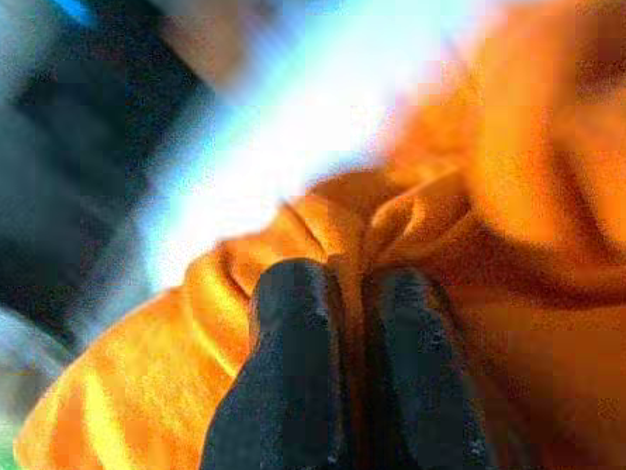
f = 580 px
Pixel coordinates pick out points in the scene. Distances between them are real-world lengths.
What's the distance between the point at column 387, row 183 and the point at column 525, row 147?
Answer: Around 40 mm.
Give me the direct distance from the point at column 405, row 429 to the point at column 453, row 223.
Answer: Straight line: 52 mm.
In terms of distance to the camera, which is greater: the point at column 139, row 414 or the point at column 405, row 429?
Answer: That's the point at column 139, row 414.
Kindly provide the distance between the point at column 431, row 342 and the point at column 139, row 414.
Answer: Roughly 67 mm.
Measure how much further back the point at column 453, row 223 is relative to the point at column 431, row 342.
Answer: 35 mm.
Give me the range from the camera to the point at column 525, row 147.
Answer: The camera is 85 mm from the point at column 525, row 147.
Which is the more distant of the point at column 453, row 380 and the point at column 387, row 183?
Answer: Looks like the point at column 387, row 183.
